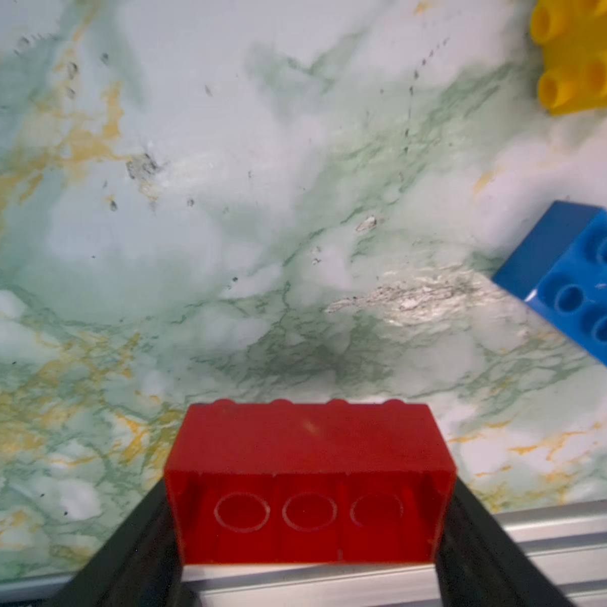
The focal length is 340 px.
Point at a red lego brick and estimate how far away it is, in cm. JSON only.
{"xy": [295, 483], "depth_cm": 7.7}
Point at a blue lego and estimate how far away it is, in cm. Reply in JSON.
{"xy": [581, 270], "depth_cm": 10.0}
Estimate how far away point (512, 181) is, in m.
0.11
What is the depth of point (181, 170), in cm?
10.9
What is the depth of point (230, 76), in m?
0.10
